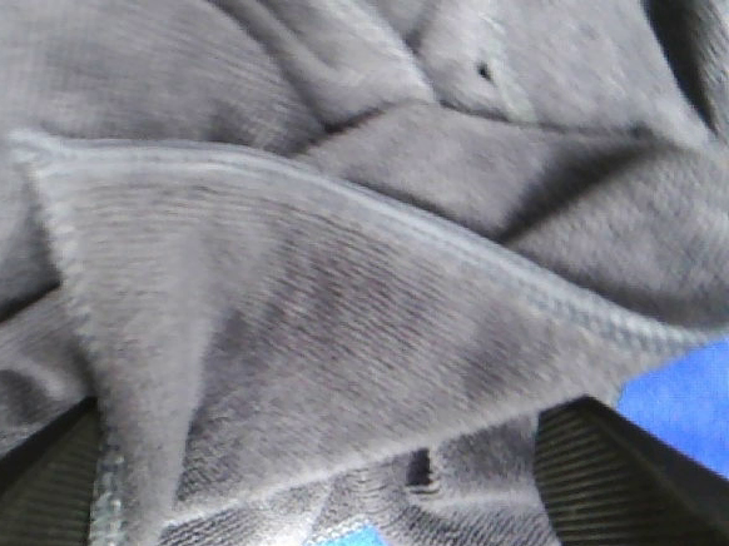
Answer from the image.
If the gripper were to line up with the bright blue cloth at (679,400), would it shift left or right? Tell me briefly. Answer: Right, that's it.
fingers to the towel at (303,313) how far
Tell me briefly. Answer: The gap is 0.03 metres.
